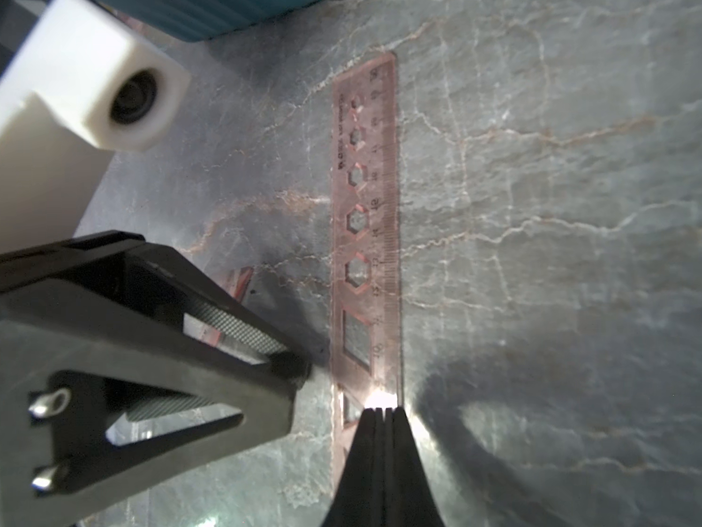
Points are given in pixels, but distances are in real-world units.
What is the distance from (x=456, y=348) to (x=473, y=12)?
101 mm

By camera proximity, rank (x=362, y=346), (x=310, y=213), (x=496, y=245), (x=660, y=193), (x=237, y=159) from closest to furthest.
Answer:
(x=660, y=193)
(x=496, y=245)
(x=362, y=346)
(x=310, y=213)
(x=237, y=159)

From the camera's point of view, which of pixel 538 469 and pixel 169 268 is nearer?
pixel 538 469

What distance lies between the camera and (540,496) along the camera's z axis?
0.270ft

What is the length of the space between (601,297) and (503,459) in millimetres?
50

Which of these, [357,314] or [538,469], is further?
[357,314]

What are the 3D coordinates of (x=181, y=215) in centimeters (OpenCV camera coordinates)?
(-11.2, -3.0, 21.9)

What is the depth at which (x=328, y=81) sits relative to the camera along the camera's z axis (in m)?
0.14

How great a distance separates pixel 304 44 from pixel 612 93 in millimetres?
129

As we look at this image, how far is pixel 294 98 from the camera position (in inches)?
5.96

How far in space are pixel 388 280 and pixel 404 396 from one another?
37 millimetres

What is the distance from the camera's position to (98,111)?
0.09 metres

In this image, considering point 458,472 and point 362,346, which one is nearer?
point 458,472

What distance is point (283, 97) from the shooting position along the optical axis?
0.513 feet

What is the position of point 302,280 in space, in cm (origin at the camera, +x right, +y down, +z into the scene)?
(-2.1, 0.7, 14.3)

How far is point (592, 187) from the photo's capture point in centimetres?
7.6

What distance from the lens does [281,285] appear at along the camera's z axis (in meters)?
0.15

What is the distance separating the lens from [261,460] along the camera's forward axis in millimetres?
156

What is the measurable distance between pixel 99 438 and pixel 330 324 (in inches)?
2.96

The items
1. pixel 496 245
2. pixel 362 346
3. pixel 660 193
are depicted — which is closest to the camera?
pixel 660 193

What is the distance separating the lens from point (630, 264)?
71 millimetres

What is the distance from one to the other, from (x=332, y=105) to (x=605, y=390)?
13.2cm

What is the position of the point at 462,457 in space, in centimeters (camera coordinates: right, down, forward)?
(3.4, 5.5, 9.6)
